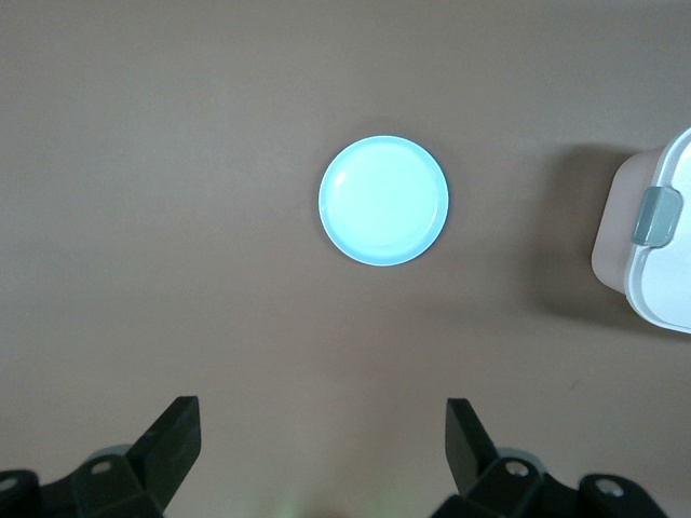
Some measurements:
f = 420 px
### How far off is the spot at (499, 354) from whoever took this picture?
About 25.5 inches

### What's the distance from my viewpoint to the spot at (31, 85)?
About 24.4 inches

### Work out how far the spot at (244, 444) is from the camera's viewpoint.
About 27.3 inches

